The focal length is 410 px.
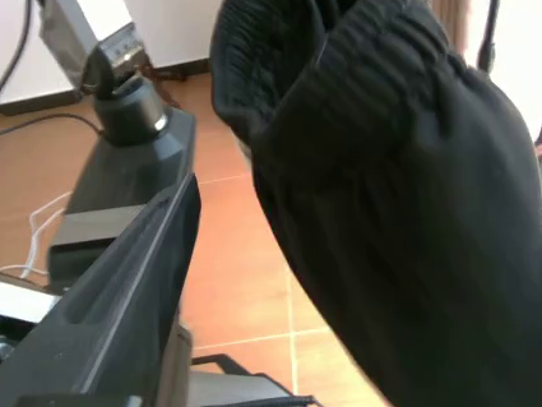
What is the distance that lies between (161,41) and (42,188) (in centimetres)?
107.5

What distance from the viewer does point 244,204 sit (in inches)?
69.48

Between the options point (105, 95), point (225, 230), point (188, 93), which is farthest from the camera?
point (188, 93)

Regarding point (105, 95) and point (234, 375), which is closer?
point (105, 95)

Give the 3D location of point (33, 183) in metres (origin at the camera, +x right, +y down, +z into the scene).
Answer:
(-1.211, -0.103, 2.270)

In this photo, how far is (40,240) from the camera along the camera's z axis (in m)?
1.93

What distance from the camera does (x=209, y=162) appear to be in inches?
79.96

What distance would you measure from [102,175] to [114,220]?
0.10m

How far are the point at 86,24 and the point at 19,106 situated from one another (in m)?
2.77

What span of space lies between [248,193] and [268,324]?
2.107 feet

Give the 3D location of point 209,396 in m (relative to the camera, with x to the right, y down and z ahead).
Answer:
(-0.138, 0.442, 0.952)

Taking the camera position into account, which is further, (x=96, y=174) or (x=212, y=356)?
(x=212, y=356)

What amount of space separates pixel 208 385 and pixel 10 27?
240.6cm

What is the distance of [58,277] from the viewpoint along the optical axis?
0.50 metres

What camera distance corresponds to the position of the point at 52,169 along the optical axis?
2.32 metres

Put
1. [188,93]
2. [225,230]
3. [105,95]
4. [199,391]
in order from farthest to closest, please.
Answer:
1. [188,93]
2. [225,230]
3. [199,391]
4. [105,95]

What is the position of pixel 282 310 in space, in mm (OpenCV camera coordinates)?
(41, 353, 1352)

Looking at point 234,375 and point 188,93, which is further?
point 188,93

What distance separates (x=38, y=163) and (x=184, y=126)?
2081 mm

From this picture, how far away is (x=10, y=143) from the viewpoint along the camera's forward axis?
8.618ft

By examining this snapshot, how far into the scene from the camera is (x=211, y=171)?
6.500 ft

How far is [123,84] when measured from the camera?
0.57 meters

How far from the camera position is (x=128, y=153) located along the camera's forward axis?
602mm
